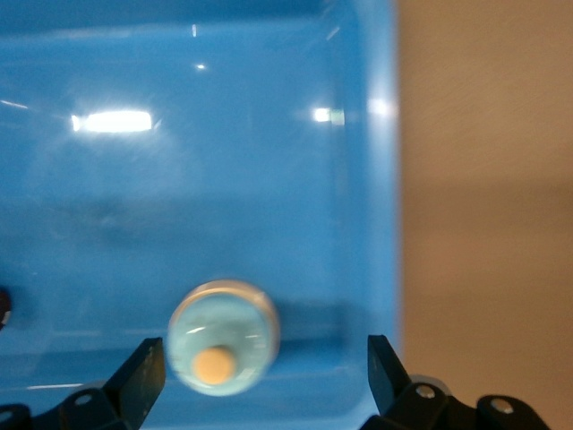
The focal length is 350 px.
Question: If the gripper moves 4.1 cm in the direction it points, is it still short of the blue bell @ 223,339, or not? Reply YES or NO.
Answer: NO

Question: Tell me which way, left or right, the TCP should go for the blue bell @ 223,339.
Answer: left

